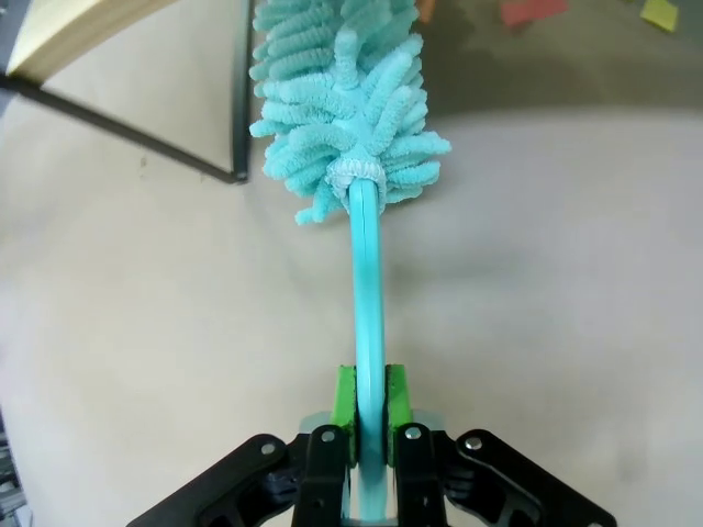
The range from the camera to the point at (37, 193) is 14.1 inches.
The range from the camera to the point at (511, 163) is 7.2 inches.
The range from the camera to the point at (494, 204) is 7.3 inches.
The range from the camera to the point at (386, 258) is 8.2 inches.
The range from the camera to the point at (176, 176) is 10.5 inches.
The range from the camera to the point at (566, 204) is 6.7 inches.
